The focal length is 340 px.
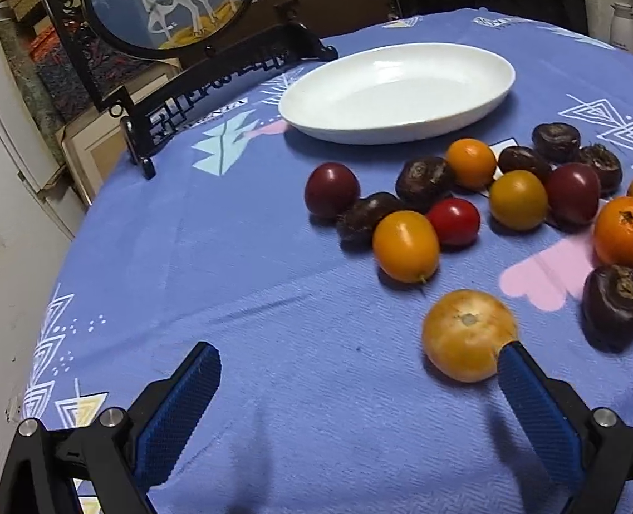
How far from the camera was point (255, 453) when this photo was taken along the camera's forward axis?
0.479ft

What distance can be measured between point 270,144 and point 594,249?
0.321m

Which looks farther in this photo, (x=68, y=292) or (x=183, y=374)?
(x=68, y=292)

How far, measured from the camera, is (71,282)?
12.22 inches

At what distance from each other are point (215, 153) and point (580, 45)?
1.865 ft

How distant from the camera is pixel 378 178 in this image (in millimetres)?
259

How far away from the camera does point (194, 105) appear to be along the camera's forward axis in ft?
1.663

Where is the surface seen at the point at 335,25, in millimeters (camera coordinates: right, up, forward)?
(48, 872, 1081)

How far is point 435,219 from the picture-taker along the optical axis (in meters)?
0.185

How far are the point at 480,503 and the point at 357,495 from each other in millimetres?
51

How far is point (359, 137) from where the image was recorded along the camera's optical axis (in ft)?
0.858

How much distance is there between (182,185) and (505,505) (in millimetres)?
406

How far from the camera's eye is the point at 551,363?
12.5 cm

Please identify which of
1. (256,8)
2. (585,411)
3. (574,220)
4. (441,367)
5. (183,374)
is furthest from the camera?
(256,8)

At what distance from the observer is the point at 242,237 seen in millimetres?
265

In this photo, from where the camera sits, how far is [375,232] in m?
0.186

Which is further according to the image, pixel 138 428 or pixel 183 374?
pixel 183 374

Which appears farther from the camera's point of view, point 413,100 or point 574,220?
point 413,100

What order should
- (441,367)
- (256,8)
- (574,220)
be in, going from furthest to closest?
(256,8) → (574,220) → (441,367)

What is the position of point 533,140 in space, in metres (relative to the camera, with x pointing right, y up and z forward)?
(0.169, 0.093, 0.220)

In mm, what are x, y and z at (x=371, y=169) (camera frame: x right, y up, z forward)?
(44, 71, 269)

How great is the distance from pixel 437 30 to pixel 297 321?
0.612 m

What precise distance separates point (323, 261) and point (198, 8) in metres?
0.491
